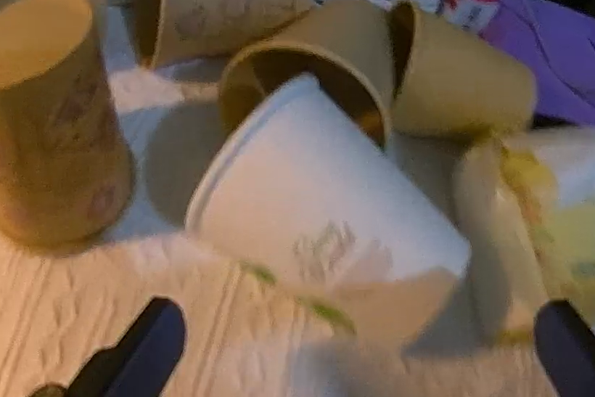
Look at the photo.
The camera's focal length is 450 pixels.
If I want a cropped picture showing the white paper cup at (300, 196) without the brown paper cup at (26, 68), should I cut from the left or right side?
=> left
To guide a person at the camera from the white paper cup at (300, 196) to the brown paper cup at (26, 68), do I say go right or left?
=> left
